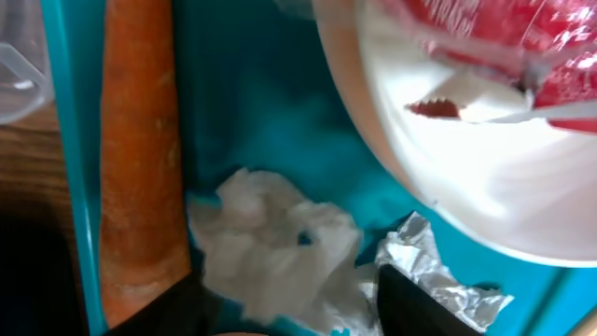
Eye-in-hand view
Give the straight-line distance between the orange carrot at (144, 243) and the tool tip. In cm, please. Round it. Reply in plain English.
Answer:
About 5 cm from the orange carrot.
